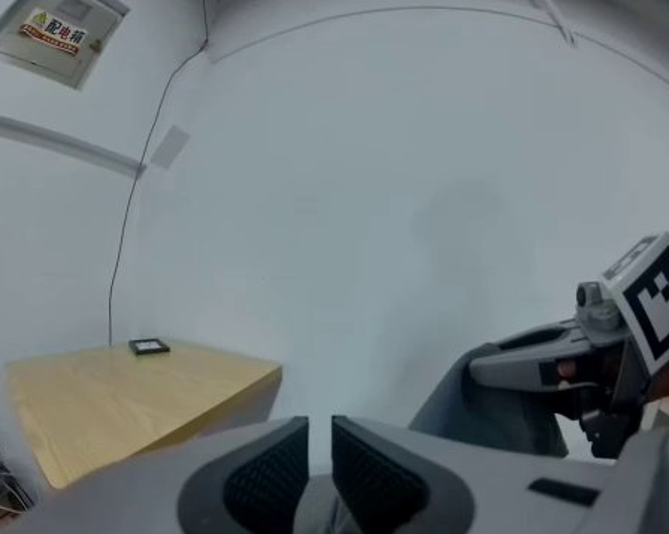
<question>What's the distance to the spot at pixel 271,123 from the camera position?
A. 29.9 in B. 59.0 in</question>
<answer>A</answer>
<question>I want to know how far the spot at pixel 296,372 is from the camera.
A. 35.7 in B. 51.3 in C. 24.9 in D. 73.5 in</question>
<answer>C</answer>
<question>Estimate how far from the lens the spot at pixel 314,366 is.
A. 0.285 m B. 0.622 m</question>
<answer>B</answer>
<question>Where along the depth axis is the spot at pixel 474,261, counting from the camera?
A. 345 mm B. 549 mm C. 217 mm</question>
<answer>B</answer>
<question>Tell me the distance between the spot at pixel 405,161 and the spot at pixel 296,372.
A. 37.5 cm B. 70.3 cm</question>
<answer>B</answer>
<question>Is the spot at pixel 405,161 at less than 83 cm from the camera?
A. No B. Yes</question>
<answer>B</answer>
